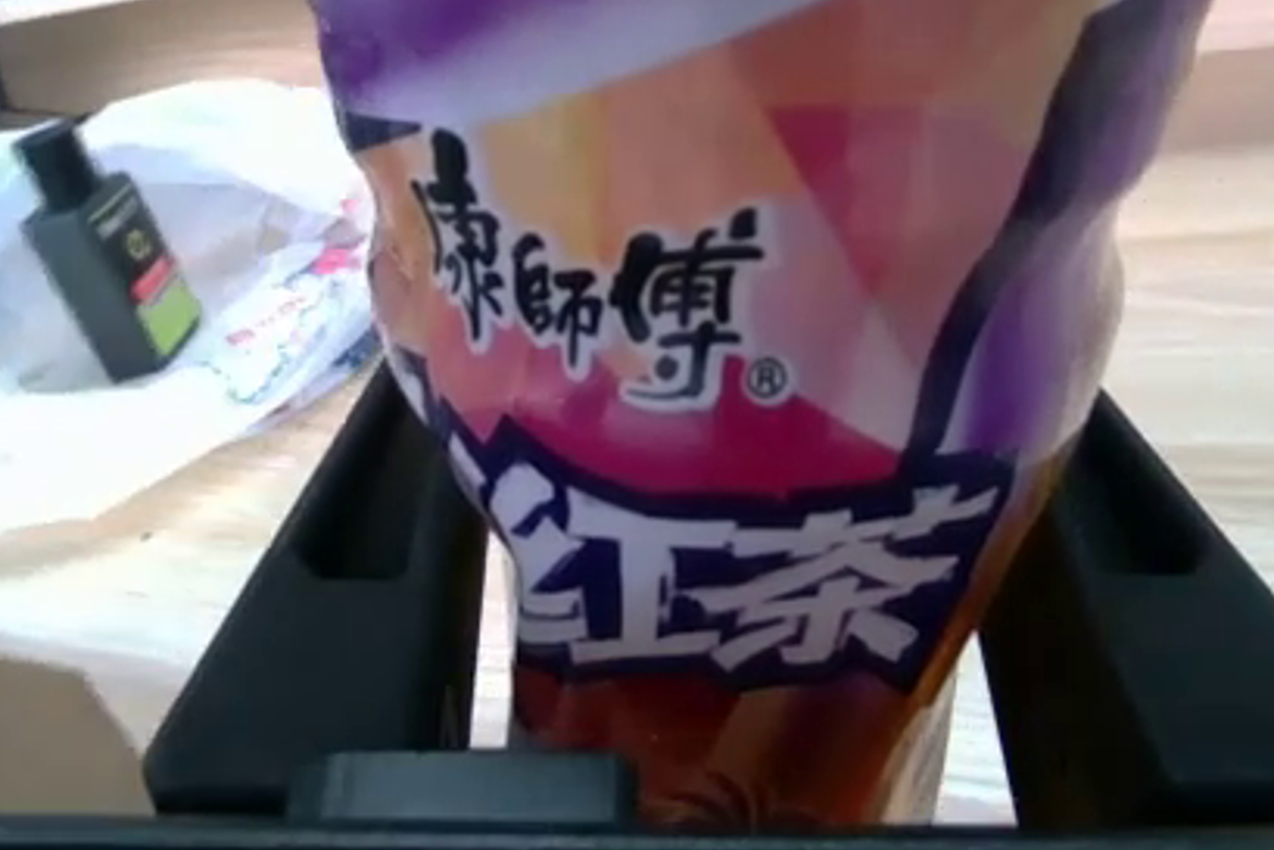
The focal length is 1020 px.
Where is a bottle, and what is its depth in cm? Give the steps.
Location: (95, 235)
Edge pixels: (47, 277), (151, 220)
Size in pixels = √((151 − 47)² + (277 − 220)²) = 119 px
Real size ≈ 6.2 cm
Depth = focal length × real size ÷ size in pixels = 1020 × 6.2 ÷ 119 = 53.1 cm
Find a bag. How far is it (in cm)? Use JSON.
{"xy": [10, 437], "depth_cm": 47.1}
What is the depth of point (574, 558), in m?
0.076
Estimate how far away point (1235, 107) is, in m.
0.517
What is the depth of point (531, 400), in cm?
6.9
